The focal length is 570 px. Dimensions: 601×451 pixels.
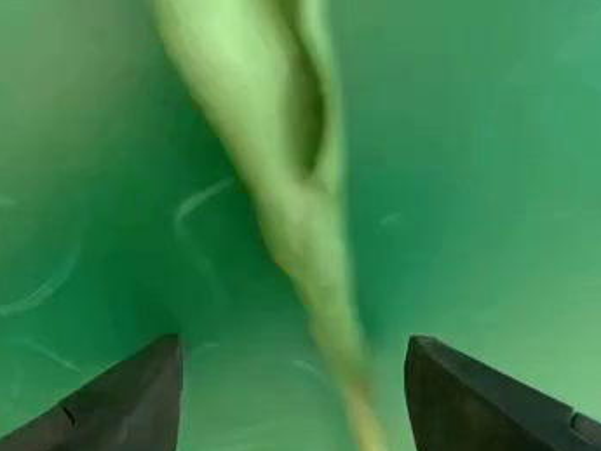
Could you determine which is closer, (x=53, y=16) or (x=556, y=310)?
(x=53, y=16)

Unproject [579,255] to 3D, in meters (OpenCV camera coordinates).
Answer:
(0.061, 0.007, 0.133)

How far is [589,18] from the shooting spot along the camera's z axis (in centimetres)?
12.2

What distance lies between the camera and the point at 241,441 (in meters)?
0.12

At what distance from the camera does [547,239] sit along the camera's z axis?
0.13 m

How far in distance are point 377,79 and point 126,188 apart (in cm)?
5.2

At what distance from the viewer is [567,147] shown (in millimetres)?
127

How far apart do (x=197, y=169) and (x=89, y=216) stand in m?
0.02

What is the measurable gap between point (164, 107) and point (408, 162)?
0.05 metres

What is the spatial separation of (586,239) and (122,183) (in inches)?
3.95

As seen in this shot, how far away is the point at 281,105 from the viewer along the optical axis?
10.1 centimetres

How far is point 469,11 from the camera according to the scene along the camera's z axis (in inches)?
4.56

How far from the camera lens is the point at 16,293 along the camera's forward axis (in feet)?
0.34

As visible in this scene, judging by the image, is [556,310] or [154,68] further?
[556,310]

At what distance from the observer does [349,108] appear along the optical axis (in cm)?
11.2

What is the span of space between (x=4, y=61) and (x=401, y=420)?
112mm

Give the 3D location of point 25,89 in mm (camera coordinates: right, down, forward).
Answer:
(-51, -25, 101)

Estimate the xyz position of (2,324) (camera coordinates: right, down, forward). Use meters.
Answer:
(-0.060, 0.020, 0.105)

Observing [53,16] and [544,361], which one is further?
[544,361]

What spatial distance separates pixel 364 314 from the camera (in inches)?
4.79

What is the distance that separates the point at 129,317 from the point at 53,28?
56 millimetres
